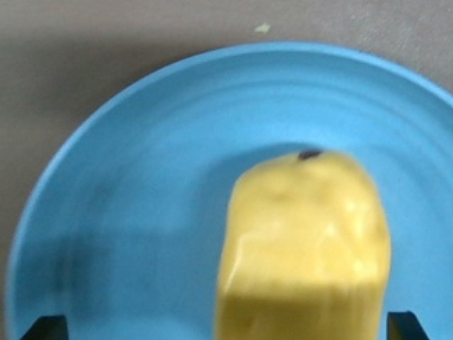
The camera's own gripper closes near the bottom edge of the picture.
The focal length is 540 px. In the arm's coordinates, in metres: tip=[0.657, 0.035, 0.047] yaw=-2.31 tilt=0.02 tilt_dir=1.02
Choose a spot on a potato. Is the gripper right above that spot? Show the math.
Potato: at (303, 282)
Spot straight below the gripper: (230, 313)
Error right in the picture ≈ 0.022 m
Error up in the picture ≈ 0.011 m
Picture right, in the arm's axes = (cos(yaw), sin(yaw)) = (cos(-2.31), sin(-2.31)) = (-0.674, -0.739)
Picture up, in the arm's axes = (-sin(yaw), cos(yaw)) = (0.739, -0.674)
Move = error right · picture right + error up · picture up = 0.022 · (-0.674, -0.739) + 0.011 · (0.739, -0.674) = (-0.007, -0.024) m
New position = tip + move = (0.657, 0.035) + (-0.007, -0.024) = (0.650, 0.011) m
Length of the move = √((-0.007)² + (-0.024)²) = 0.025 m
Lined up (within 0.02 m)? 0.025 ≥ 0.02, so no
